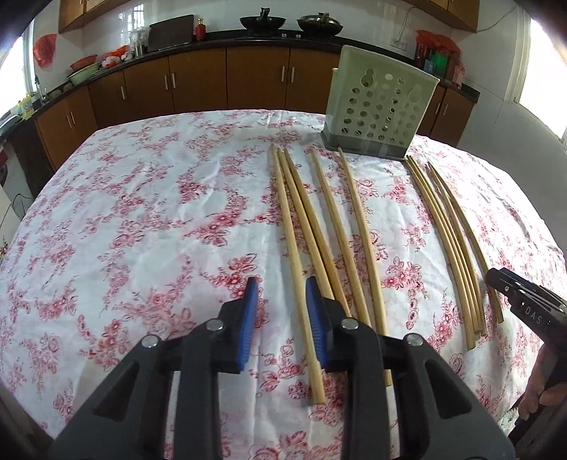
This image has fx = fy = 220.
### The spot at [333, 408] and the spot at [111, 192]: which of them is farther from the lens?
the spot at [111, 192]

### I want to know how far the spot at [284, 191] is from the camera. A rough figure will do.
about 199 mm

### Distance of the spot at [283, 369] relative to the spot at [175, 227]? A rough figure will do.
about 136 mm

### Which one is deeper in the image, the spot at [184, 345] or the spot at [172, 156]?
the spot at [172, 156]

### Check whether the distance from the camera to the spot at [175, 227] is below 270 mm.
yes

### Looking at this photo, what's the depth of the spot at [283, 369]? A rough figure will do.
about 107 mm

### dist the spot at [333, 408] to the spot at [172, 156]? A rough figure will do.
about 295 mm

